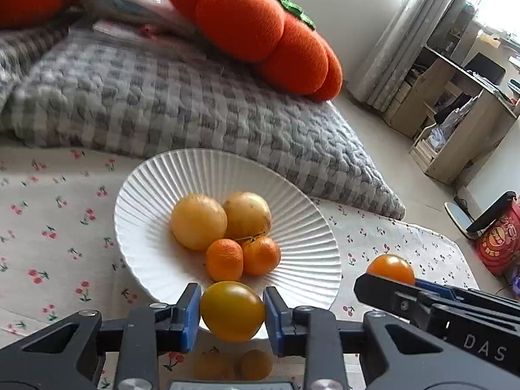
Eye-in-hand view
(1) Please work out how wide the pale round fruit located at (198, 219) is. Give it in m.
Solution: 0.048
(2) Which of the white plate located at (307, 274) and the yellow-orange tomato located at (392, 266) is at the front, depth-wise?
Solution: yellow-orange tomato
